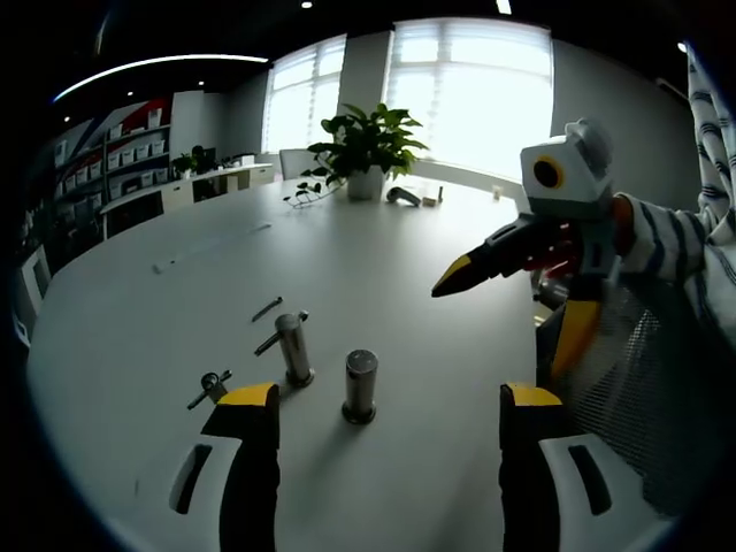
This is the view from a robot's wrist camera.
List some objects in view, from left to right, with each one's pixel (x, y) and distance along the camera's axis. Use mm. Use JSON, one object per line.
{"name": "metal cylinder", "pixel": [215, 389], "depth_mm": 105}
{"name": "metal cylinder", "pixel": [290, 331], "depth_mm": 157}
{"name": "metal cylinder", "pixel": [359, 407], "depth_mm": 156}
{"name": "green potted plant", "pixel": [365, 148], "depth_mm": 728}

